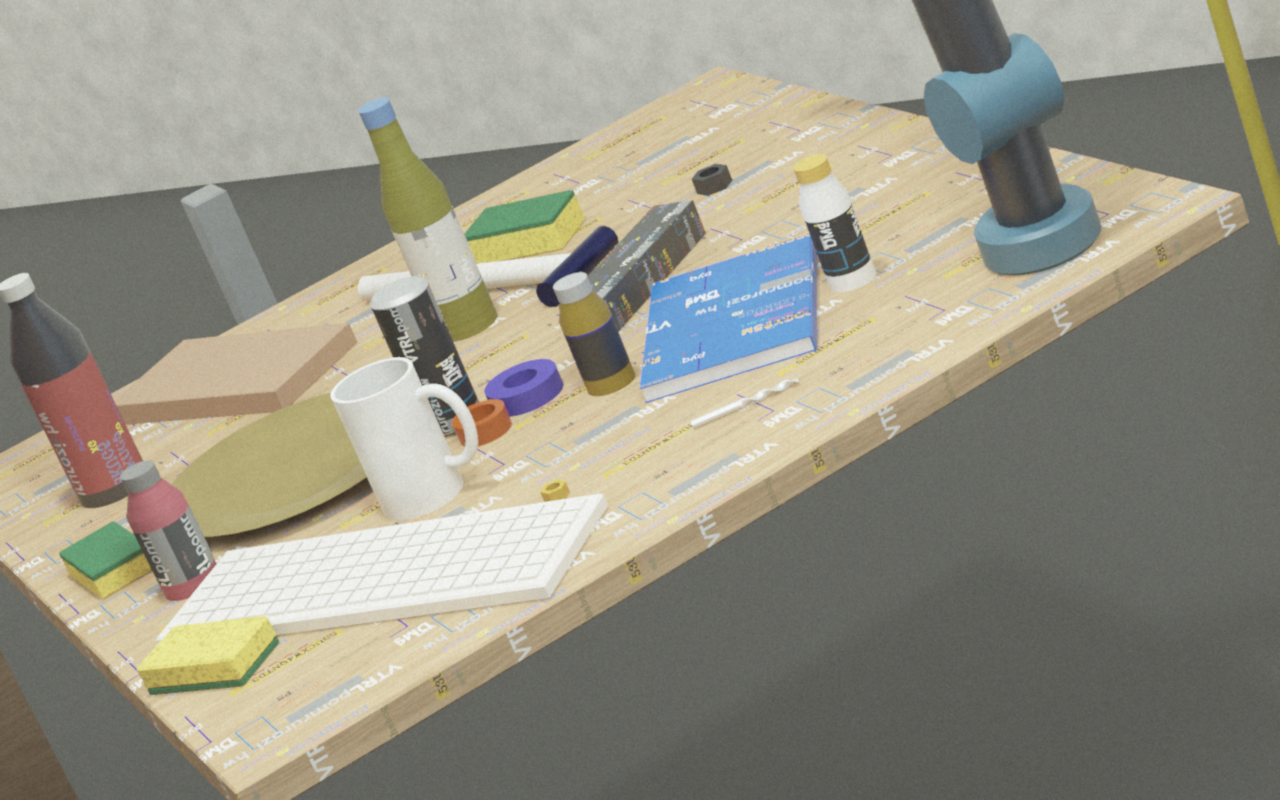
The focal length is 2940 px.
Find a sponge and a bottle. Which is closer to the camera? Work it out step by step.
Sponge: pixel (208, 655), depth ≈ 225.2 cm
Bottle: pixel (427, 226), depth ≈ 267.4 cm
Comparison: 225.2 < 267.4
Closer to the camera: sponge
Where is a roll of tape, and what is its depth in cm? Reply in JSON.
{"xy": [486, 421], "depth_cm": 248.0}
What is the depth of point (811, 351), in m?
2.415
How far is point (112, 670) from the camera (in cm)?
235.8
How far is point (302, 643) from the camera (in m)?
2.273
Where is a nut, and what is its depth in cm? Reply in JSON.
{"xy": [711, 179], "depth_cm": 281.7}
